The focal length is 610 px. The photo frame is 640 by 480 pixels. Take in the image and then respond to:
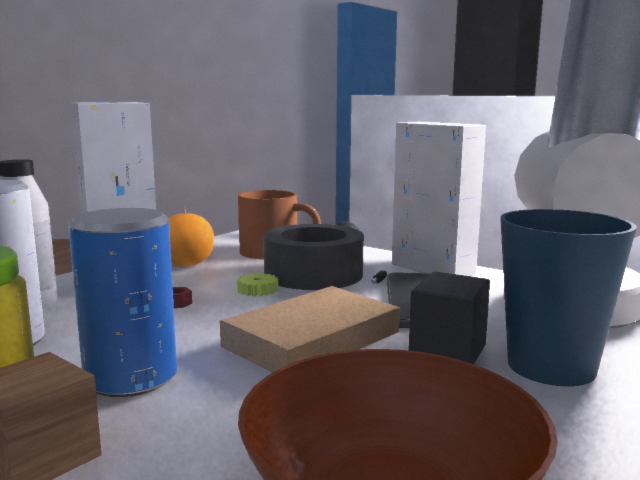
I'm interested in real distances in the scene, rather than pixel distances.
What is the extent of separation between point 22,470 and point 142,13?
125.06 inches

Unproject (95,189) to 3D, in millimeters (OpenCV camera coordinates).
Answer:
(-224, -50, 613)

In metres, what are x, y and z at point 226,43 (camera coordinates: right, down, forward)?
(-0.479, -1.007, 3.145)

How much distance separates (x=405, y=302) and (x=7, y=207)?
1.162ft

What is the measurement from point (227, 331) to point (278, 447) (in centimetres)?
17.9

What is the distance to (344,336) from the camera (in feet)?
1.598

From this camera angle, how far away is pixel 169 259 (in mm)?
430

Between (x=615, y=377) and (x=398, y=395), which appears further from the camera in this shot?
(x=615, y=377)

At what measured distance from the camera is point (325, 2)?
3.075m

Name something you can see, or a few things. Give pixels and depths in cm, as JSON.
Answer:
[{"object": "cup", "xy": [561, 290], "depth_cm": 41.8}, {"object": "can", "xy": [124, 299], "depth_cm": 40.4}]

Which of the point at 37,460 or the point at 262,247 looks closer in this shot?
the point at 37,460

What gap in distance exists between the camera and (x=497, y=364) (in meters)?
0.477

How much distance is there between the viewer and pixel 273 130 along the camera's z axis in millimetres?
3237

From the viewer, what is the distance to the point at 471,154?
662mm

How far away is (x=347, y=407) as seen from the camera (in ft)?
1.220

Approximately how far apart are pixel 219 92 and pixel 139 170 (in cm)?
269.0

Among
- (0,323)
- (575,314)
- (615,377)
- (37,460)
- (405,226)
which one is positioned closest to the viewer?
(37,460)

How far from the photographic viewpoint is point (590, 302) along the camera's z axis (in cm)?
41.9
